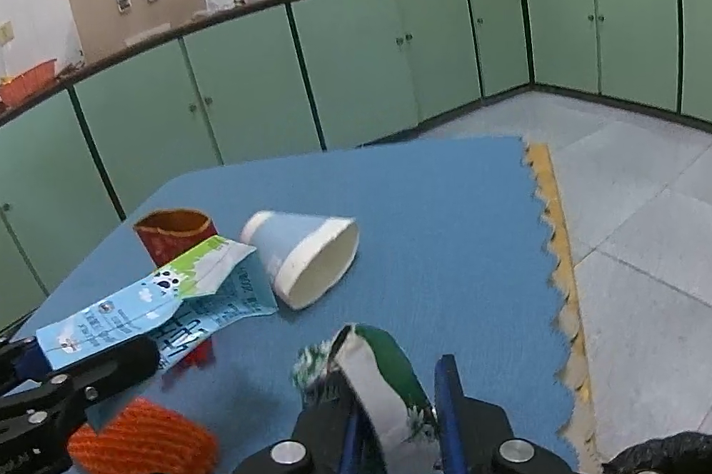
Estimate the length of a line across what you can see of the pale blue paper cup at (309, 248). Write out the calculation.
Actual span ≈ 6.8 cm
Endpoints: (286, 213), (334, 285)
Apparent span = √((334 − 286)² + (285 − 213)²) = 87 px
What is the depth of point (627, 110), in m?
1.961
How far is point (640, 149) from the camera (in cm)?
157.0
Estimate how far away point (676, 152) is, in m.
1.507
